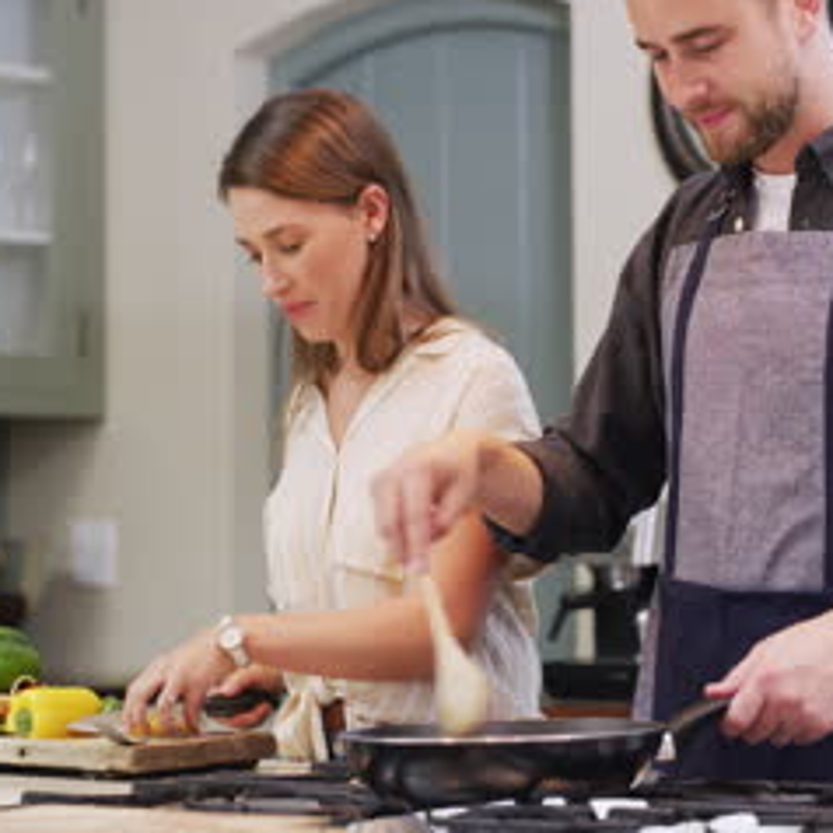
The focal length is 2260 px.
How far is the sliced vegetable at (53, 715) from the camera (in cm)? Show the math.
Opposite edges: (7, 708), (101, 711)
True size ≈ 9.5 cm
Size in the image = √((101 − 7)² + (711 − 708)²) = 94 px
Distance = focal length × true size ÷ size in the image = 2260 × 9.5 ÷ 94 = 228.4 cm
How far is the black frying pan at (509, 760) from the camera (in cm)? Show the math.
Opposite edges: (341, 741), (722, 712)
True size ≈ 26.3 cm
Size in the image = √((722 − 341)² + (741 − 712)²) = 382 px
Distance = focal length × true size ÷ size in the image = 2260 × 26.3 ÷ 382 = 155.6 cm
